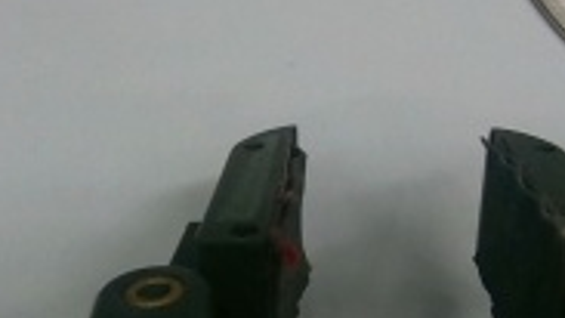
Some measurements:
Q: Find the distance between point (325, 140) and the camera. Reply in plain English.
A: Looks like 0.131 m.
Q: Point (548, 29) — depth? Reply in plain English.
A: Close to 0.148 m.
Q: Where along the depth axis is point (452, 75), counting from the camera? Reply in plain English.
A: I'd estimate 0.141 m.
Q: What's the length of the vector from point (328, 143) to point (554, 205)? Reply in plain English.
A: Roughly 0.064 m in a straight line.
